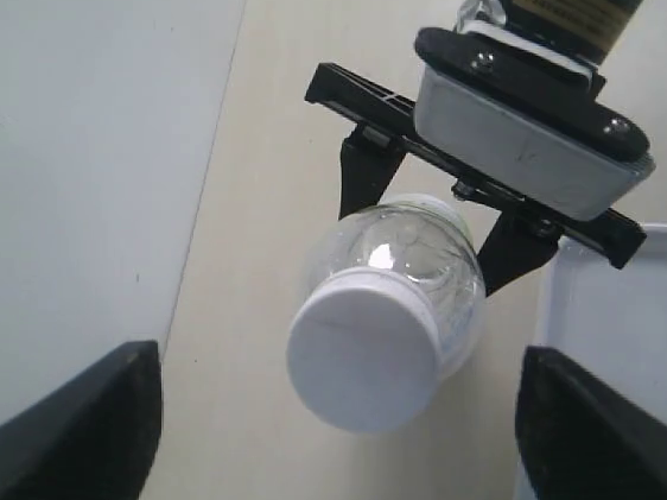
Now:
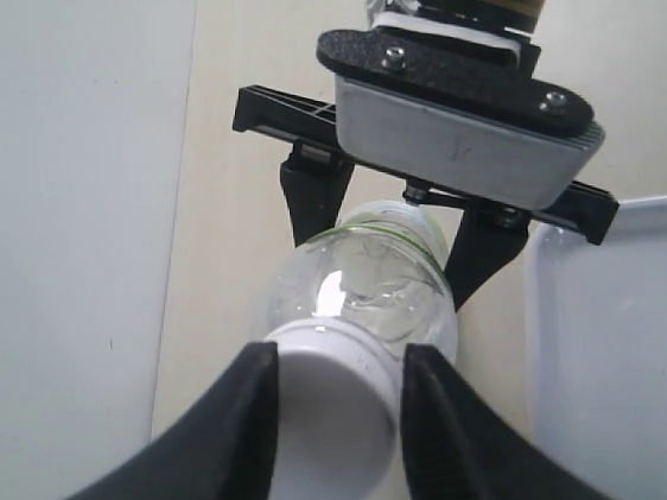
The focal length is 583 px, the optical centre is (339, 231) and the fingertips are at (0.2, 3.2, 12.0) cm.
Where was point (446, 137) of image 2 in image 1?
[517, 140]
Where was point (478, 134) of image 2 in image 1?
[546, 143]
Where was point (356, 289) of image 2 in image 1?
[404, 259]
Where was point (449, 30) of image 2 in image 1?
[532, 47]
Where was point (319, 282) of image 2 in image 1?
[371, 247]
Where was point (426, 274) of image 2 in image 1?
[468, 258]
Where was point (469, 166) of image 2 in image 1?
[531, 170]
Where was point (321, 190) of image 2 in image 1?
[376, 170]
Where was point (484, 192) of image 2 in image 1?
[538, 196]
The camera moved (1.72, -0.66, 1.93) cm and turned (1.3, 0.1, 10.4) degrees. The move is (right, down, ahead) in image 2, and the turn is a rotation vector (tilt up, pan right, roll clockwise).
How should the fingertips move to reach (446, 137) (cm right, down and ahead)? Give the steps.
In image 1: (517, 140)
Lens distortion: small
Without the rotation = (517, 140) rotated by (-1.3, -0.1, -10.4) degrees = (497, 123)
Parallax in x = 497 - 446 = 51 px
Pixels from centre = 497 - 339 = 158 px
Depth = (focal length * move right - pixels from centre * move ahead) / parallax = (583 * 1.72 - 158 * 1.93) / 51 = (1002.76 - 304.94) / 51 = 697.82 / 51 = 13.7 cm
Right of the camera = (x - centre x) * depth / focal length = (446 - 339) * 13.7 / 583 = 2.5 cm
Down from the camera = (y - centre y) * depth / focal length = (137 - 231) * 13.7 / 583 = -2.2 cm
From the fingertips = (right, down, depth) - fingertips = (2.5, -2.2, 13.7) - (0.2, 3.2, 12.0) = (2.3, -5.4, 1.7) cm
If I closed now, would that point be between the fingertips? no
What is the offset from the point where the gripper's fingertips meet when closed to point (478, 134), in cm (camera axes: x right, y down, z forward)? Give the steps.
In image 1: (546, 143)
Lens distortion: small
Without the rotation = (546, 143) rotated by (-1.3, -0.1, -10.4) degrees = (526, 121)
Parallax in x = 526 - 478 = 48 px
Pixels from centre = 526 - 339 = 187 px
Depth = (focal length * move right - pixels from centre * move ahead) / parallax = (583 * 1.72 - 187 * 1.93) / 48 = (1002.76 - 360.91) / 48 = 641.85 / 48 = 13.4 cm
Right of the camera = (x - centre x) * depth / focal length = (478 - 339) * 13.4 / 583 = 3.2 cm
Down from the camera = (y - centre y) * depth / focal length = (134 - 231) * 13.4 / 583 = -2.2 cm
From the fingertips = (right, down, depth) - fingertips = (3.2, -2.2, 13.4) - (0.2, 3.2, 12.0) = (3.0, -5.4, 1.4) cm
If I closed now, would that point be between the fingertips? no
